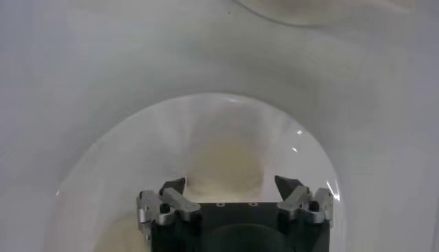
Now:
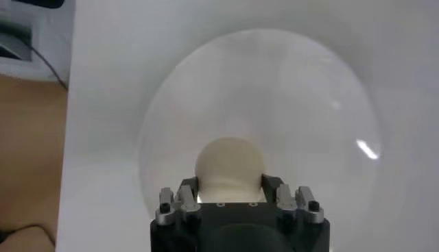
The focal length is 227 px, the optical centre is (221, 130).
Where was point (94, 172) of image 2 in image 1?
out of view
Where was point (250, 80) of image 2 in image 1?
[197, 148]
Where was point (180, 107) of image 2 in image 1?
[106, 183]
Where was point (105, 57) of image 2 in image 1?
[6, 118]
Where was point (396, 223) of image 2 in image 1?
out of view
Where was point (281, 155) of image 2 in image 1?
hidden
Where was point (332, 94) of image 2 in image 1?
[295, 163]
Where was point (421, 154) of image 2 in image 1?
[391, 225]
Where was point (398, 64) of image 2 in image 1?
[367, 127]
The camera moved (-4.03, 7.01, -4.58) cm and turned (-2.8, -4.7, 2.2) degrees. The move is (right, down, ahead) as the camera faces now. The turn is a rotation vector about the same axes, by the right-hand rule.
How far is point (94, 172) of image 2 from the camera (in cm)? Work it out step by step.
In image 1: out of view, so can't triangulate
Depth ≈ 26.5 cm
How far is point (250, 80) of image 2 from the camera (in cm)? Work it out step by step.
In image 1: (197, 148)
Lens distortion: small
With the camera's turn undone = (197, 148) rotated by (2.8, 4.7, -2.2) degrees = (216, 137)
Disparity in y = 137 - 80 = 57 px
Pixels from centre = 137 - 130 = 7 px
Depth = (focal length × move down - pixels from centre × move ahead) / disparity = (227 × 7.01 - 7 × (-4.58)) / 57 = (1591.27 - (-32.06)) / 57 = 1623.33 / 57 = 28.5 cm
